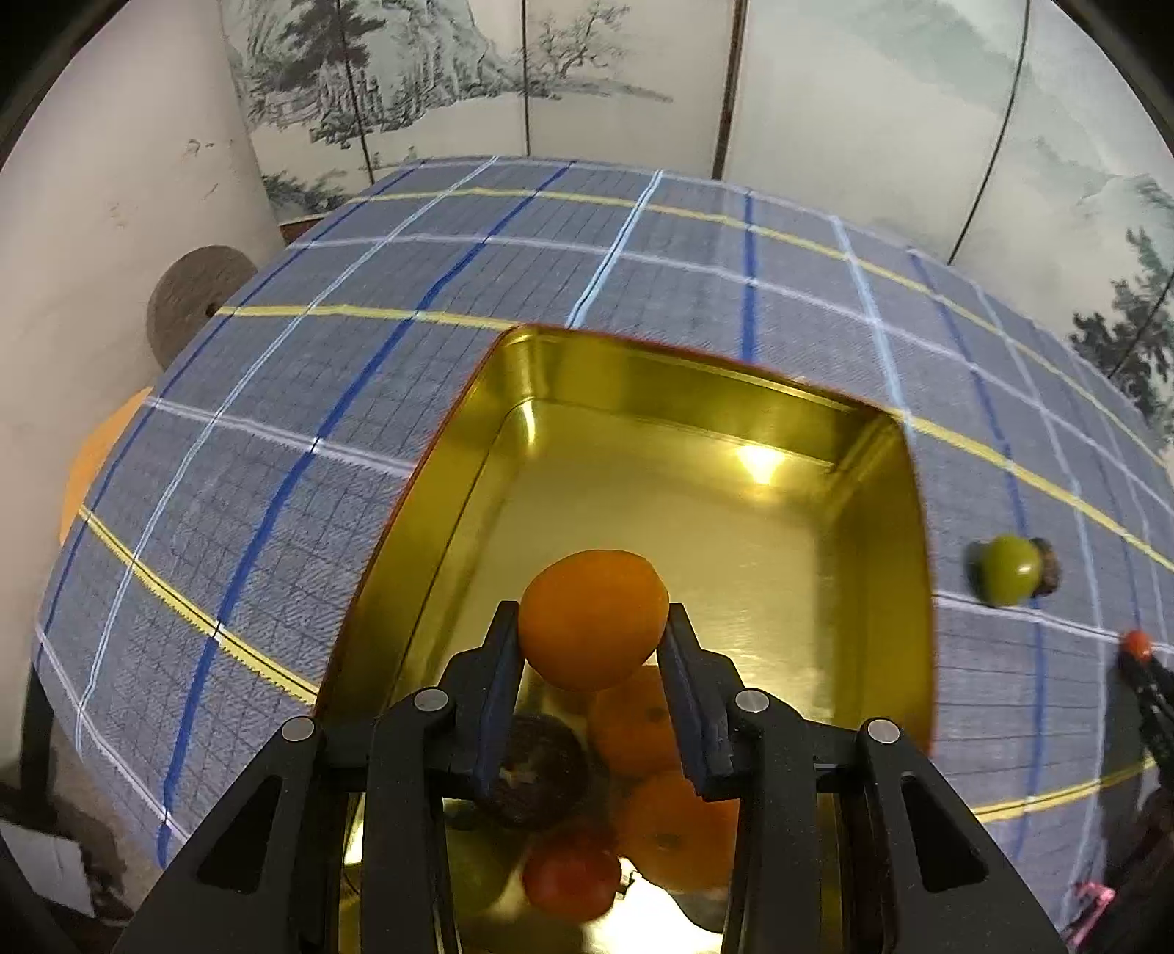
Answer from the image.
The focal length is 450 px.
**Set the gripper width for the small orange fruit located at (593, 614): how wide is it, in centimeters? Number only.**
3.7

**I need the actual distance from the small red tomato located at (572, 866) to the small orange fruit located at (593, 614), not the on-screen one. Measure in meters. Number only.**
0.080

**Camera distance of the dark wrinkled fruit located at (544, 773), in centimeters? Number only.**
11.1

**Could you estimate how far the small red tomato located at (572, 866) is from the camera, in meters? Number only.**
0.097

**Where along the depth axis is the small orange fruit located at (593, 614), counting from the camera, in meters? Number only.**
0.098

